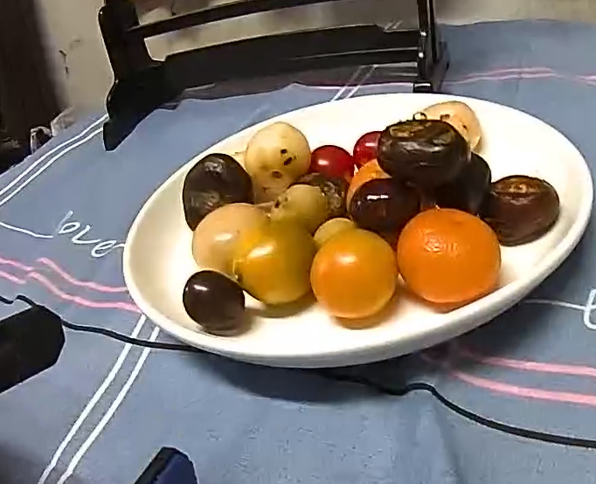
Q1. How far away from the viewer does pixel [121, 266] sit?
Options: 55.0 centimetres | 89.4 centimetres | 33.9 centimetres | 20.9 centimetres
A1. 33.9 centimetres

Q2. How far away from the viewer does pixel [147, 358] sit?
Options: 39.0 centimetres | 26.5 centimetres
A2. 26.5 centimetres

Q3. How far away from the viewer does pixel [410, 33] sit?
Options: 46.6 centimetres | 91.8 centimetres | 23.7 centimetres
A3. 46.6 centimetres

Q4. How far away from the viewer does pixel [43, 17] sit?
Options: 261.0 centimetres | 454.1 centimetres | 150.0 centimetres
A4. 150.0 centimetres

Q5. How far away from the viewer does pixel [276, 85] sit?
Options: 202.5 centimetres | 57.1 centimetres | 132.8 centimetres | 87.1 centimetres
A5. 57.1 centimetres

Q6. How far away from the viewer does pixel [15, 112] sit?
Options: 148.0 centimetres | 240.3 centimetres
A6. 148.0 centimetres

